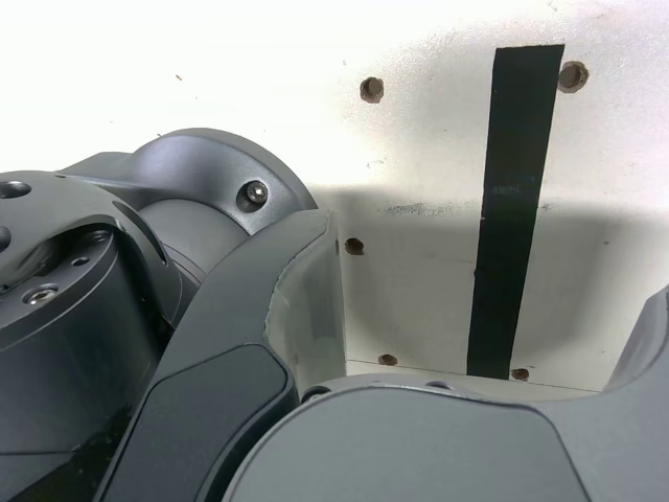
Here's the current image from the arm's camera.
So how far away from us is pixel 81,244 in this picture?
10.3 cm.
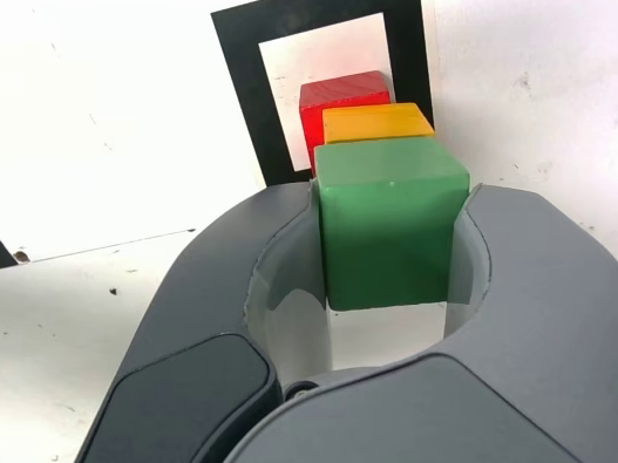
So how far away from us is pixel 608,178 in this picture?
26.0 cm.
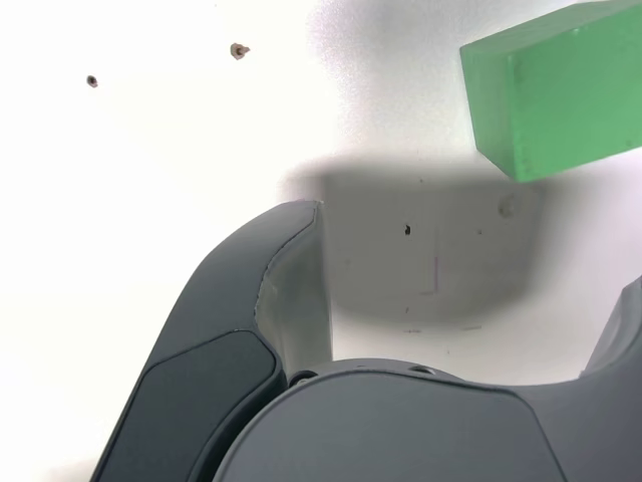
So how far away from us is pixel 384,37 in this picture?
13.8 cm.
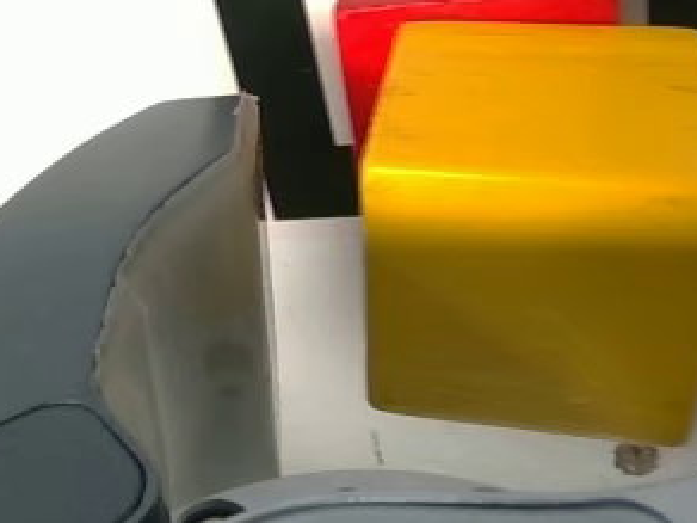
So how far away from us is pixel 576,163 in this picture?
10.3 cm.
